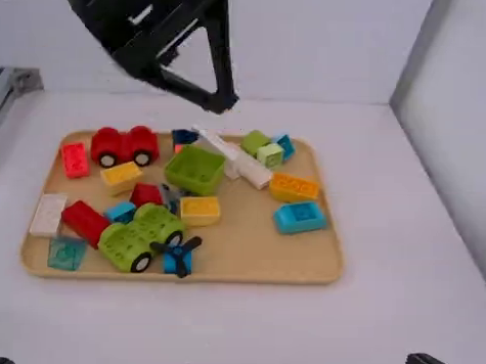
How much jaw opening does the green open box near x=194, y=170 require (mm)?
70
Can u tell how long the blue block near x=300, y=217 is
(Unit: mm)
64
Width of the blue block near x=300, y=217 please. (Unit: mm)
40
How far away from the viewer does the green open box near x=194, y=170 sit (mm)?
545
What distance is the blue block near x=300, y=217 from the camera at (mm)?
505
